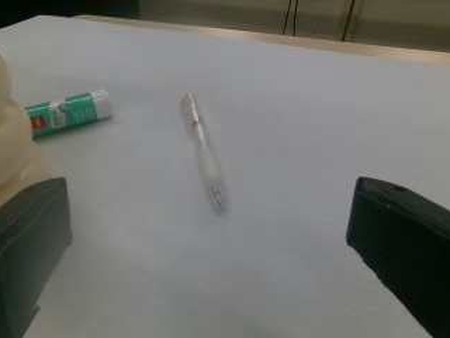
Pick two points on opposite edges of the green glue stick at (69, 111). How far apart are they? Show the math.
Real size ≈ 2.3 cm
Edges: (66, 98), (73, 125)
Size in pixels = √((73 − 66)² + (125 − 98)²) = 28 px
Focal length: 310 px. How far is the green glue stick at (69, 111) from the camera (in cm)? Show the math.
Distance = focal length × real size ÷ size in pixels = 310 × 2.3 ÷ 28 = 25.5 cm
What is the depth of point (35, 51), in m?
0.443
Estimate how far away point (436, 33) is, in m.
1.174
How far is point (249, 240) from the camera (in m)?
0.169
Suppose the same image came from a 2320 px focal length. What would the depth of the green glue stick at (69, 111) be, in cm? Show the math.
Distance = focal length × real size ÷ size in pixels = 2320 × 2.3 ÷ 28 = 190.6 cm
